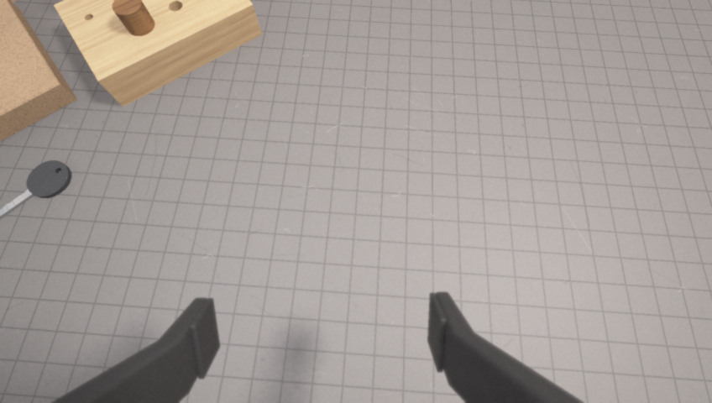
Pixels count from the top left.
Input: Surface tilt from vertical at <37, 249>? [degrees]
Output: 90
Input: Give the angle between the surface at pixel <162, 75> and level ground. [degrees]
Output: 90
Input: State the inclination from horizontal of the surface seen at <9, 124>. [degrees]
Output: 90
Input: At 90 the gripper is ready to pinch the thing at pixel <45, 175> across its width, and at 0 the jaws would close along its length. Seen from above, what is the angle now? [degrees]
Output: 35
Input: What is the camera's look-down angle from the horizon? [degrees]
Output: 69
